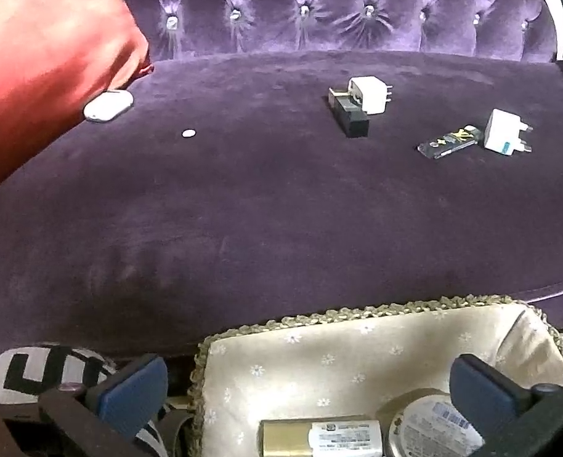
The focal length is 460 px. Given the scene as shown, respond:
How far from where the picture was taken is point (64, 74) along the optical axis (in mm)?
425

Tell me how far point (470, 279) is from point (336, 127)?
8.41 inches

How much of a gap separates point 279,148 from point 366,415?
0.792ft

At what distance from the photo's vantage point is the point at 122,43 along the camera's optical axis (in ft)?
1.68

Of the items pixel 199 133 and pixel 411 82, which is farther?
pixel 411 82

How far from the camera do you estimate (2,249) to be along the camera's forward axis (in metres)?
0.32

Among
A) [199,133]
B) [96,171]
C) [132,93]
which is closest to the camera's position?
[96,171]

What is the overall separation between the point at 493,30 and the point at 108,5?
23.33 inches

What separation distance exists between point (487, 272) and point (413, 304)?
7.3cm

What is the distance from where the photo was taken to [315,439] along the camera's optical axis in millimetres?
281

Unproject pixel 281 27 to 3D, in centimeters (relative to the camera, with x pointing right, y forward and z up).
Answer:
(-0.4, 63.6, 29.8)

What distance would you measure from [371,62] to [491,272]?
1.274ft

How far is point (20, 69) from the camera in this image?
0.37 m

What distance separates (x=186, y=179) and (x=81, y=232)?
9.8 centimetres

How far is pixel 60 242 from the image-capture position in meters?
0.33

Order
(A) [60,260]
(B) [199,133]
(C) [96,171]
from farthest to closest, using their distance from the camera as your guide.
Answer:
(B) [199,133]
(C) [96,171]
(A) [60,260]

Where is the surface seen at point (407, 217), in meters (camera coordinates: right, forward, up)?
(0.096, 0.344, 0.009)

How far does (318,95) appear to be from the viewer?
0.51 metres

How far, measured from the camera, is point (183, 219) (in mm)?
344

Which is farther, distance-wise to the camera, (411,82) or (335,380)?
(411,82)

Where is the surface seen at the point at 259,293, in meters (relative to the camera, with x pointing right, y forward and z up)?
(-0.014, 0.292, -0.041)

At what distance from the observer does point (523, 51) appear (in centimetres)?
69.0

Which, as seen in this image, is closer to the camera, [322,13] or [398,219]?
[398,219]
